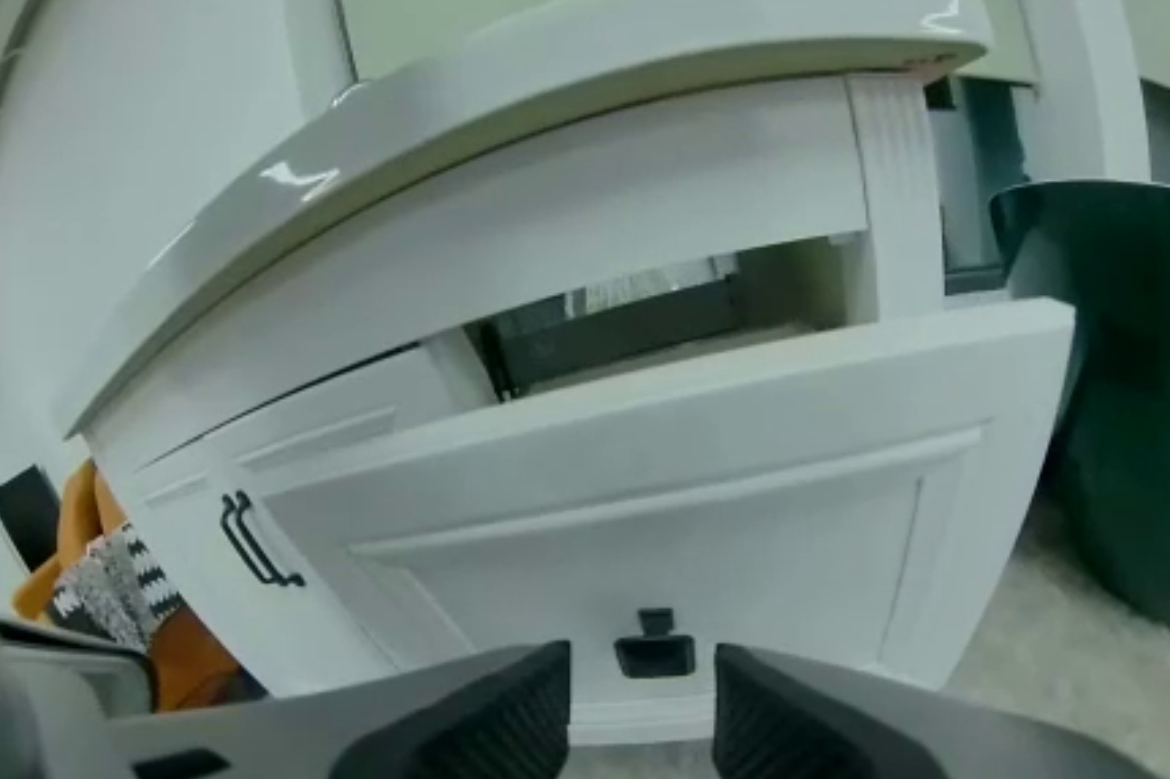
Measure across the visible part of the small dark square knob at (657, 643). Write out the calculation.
Real size ≈ 3.1 cm
Opposite edges: (614, 643), (693, 643)
Size in the image = 693 - 614 = 79 px
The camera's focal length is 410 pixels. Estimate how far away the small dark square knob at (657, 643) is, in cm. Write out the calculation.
Depth = focal length * real size / size in the image = 410 * 3.1 / 79 = 16.1 cm
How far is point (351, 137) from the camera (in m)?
0.156
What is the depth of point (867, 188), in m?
0.194
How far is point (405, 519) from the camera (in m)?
0.131
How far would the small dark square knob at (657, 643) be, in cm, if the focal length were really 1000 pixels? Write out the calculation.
Depth = focal length * real size / size in the image = 1000 * 3.1 / 79 = 39.2 cm
